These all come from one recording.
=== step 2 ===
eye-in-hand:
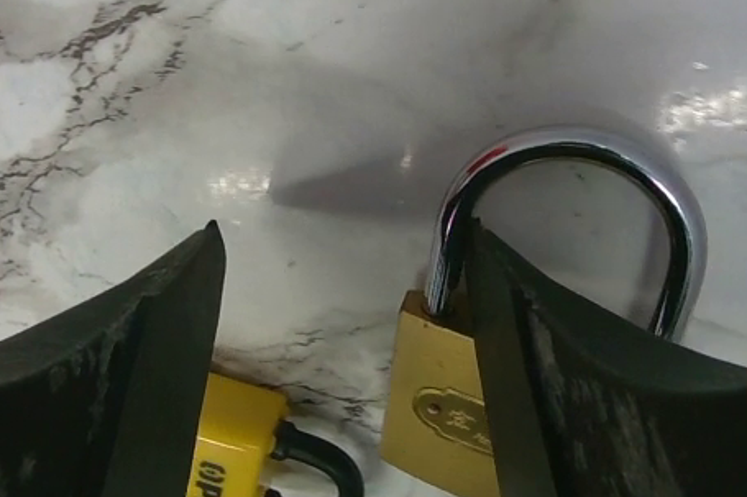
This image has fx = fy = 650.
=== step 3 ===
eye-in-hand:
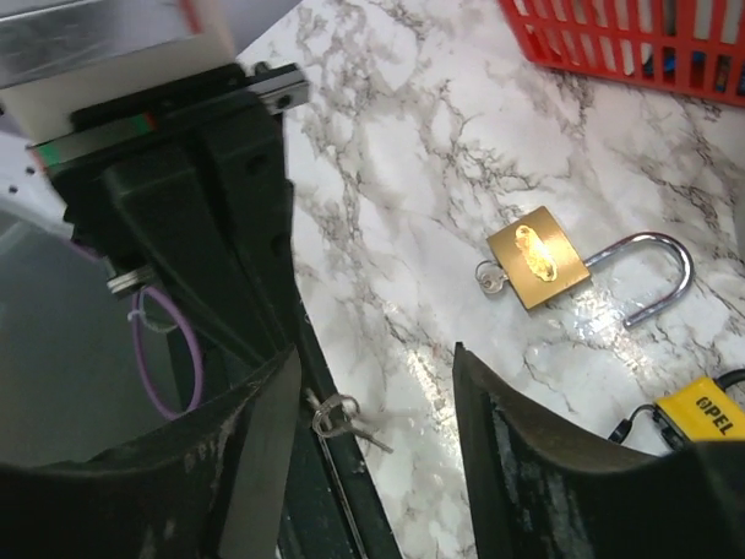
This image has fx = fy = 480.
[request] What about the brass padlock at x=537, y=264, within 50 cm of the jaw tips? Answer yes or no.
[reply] Yes
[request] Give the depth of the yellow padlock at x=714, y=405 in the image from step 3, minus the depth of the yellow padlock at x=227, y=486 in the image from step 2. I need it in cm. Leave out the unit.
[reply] 9.9
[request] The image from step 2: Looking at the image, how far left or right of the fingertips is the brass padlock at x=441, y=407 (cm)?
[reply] 2.3 right
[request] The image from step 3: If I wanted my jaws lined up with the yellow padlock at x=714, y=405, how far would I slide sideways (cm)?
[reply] 18.9 right
